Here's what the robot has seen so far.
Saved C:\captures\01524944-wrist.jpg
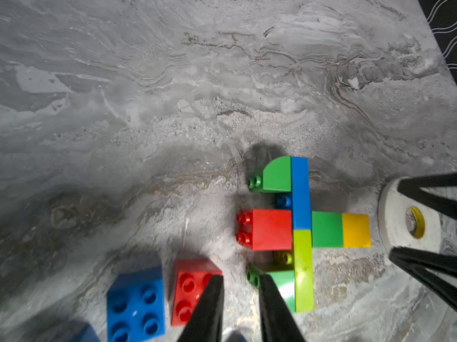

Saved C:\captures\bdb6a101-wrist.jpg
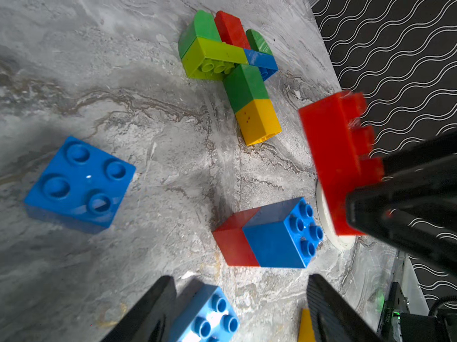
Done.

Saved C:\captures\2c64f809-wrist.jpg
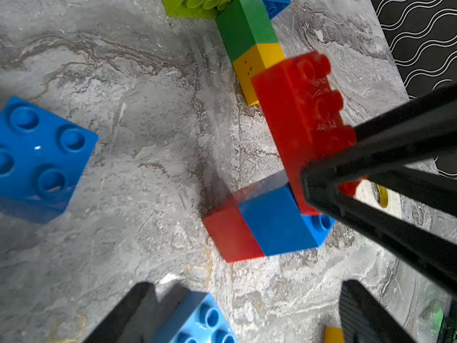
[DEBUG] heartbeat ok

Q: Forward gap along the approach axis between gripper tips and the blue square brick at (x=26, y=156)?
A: Projected onto the approach axis, the distance from the fingertips to the blue square brick at (x=26, y=156) comes to 24 millimeters.
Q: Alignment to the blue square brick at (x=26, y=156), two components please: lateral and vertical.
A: Lining the jaws up with the blue square brick at (x=26, y=156) requires a translation of 79 millimeters to the left and 37 millimeters up.
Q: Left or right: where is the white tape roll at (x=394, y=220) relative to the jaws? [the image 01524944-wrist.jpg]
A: With the gripper as reference, the white tape roll at (x=394, y=220) sits to the right.
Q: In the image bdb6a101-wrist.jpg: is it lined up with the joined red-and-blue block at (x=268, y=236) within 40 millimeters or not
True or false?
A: True.
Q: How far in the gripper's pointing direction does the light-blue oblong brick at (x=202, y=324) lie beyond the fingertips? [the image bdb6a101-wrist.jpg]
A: Looking down the gripper's axis, the fingertips are behind the light-blue oblong brick at (x=202, y=324) by 11 millimeters.
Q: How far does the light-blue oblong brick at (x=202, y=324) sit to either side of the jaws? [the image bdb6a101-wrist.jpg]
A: Laterally, the light-blue oblong brick at (x=202, y=324) lies away from the gripper tips by 25 millimeters to the left.
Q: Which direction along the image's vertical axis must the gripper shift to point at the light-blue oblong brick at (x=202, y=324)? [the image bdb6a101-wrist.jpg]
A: In the camera picture, the vertical way to aim at the light-blue oblong brick at (x=202, y=324) is down.
